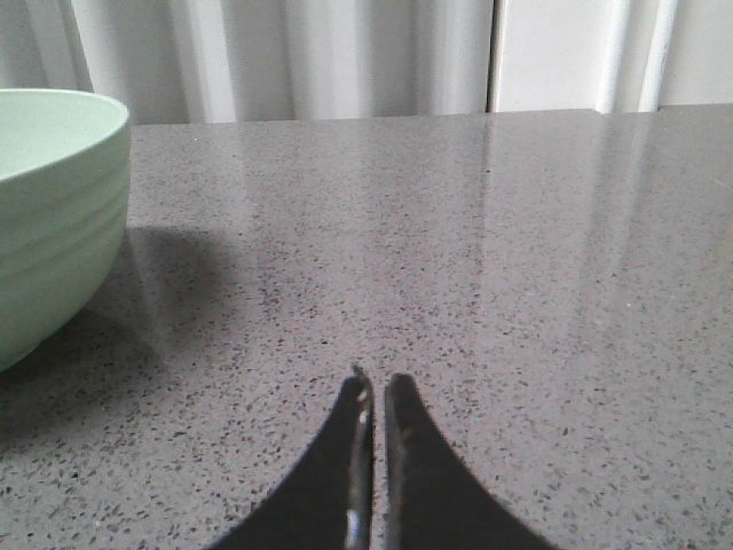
<question>What's the camera depth reading for the point at (148, 307)? Report lengths in meters. Use a full sentence.</question>
<answer>The point at (148, 307) has a depth from the camera of 0.293m.</answer>
<question>How far does the point at (655, 427) lie from the point of view of this shot? Report lengths in meters. Tell me briefly.</question>
<answer>The point at (655, 427) lies at roughly 0.211m from the camera.</answer>
<question>Give me the depth of the point at (403, 398). Report lengths in meters. Use a full sentence.</question>
<answer>The estimated depth of the point at (403, 398) from the camera is 0.100m.</answer>
<question>Of the two, the point at (431, 265) and the point at (664, 391), which one is farther back? Use a full sentence.</question>
<answer>Of the point at (431, 265) and the point at (664, 391), the camera is farther from the point at (431, 265).</answer>
<question>Compute the norm of the vector from the point at (712, 382) to the point at (655, 427). Report lengths in meters. Use a full sentence.</question>
<answer>Taking depth into account, the point at (712, 382) and the point at (655, 427) are 0.043m apart.</answer>
<question>Give me the depth of the point at (620, 435). Report lengths in meters. Tell me briefly.</question>
<answer>The depth of the point at (620, 435) is 0.207m.</answer>
<question>Range to the point at (712, 382)? Report lengths in meters. Tell me briefly.</question>
<answer>The point at (712, 382) is at a depth of 0.233m.</answer>
